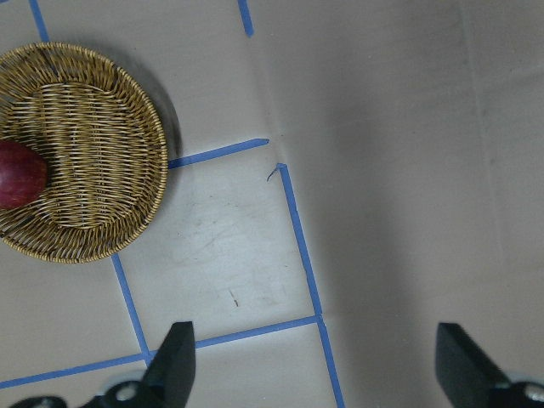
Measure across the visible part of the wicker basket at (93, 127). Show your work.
Physical size ≈ 24.3 cm
Edges: (84, 48), (84, 262)
Size in the image = 262 − 48 = 214 px
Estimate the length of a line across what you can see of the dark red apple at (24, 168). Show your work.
Physical size ≈ 6.8 cm
Edges: (24, 145), (24, 205)
Size in the image = 205 − 145 = 60 px
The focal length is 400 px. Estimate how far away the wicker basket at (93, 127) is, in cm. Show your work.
Depth = focal length × physical size ÷ size in the image = 400 × 24.3 ÷ 214 = 45.4 cm
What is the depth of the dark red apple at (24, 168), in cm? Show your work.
Depth = focal length × physical size ÷ size in the image = 400 × 6.8 ÷ 60 = 45.3 cm
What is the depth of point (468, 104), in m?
0.457
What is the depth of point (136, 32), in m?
0.457
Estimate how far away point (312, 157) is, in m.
0.476
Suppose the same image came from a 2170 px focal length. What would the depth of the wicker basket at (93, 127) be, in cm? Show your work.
Depth = focal length × physical size ÷ size in the image = 2170 × 24.3 ÷ 214 = 246.4 cm
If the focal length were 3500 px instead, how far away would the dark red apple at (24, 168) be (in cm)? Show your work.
Depth = focal length × physical size ÷ size in the image = 3500 × 6.8 ÷ 60 = 396.7 cm
